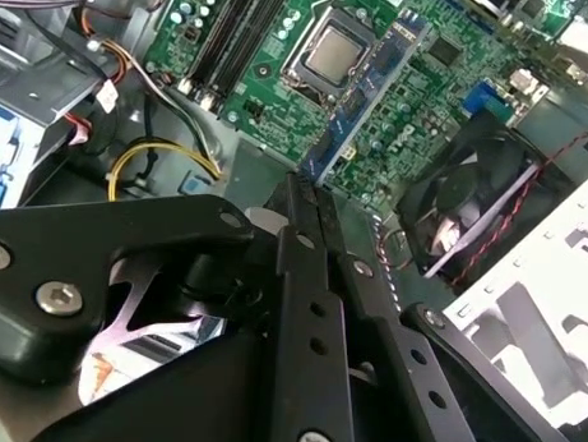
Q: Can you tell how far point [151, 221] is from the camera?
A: From the lens, point [151, 221] is about 10.2 cm away.
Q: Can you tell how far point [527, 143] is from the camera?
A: From the lens, point [527, 143] is about 29.3 cm away.
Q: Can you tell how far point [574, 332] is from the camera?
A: From the lens, point [574, 332] is about 51.9 cm away.
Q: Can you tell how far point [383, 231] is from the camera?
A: From the lens, point [383, 231] is about 41.9 cm away.
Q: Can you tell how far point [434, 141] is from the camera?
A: From the lens, point [434, 141] is about 41.4 cm away.
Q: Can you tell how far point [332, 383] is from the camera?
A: From the lens, point [332, 383] is about 8.0 cm away.
